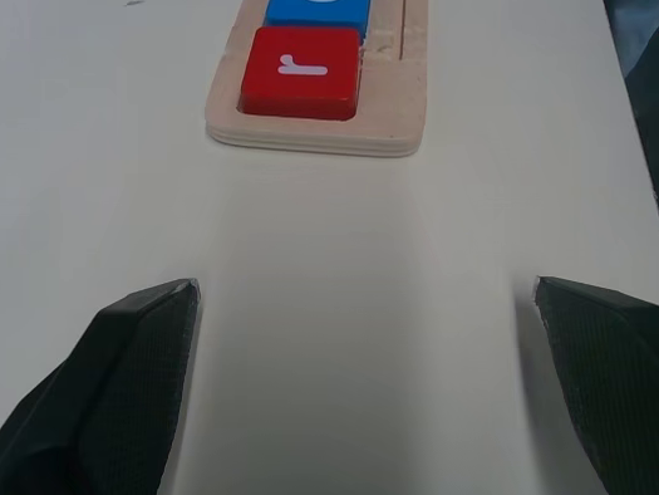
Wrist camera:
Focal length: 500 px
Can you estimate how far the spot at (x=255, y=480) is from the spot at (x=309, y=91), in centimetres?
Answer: ~9.4 centimetres
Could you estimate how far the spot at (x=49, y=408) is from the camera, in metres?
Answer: ~0.062 metres
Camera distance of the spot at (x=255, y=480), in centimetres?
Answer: ~9.1 centimetres
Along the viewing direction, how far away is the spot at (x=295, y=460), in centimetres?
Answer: ~9.3 centimetres
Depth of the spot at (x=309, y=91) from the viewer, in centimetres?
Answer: ~13.1 centimetres
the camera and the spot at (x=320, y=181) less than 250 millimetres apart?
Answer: Yes
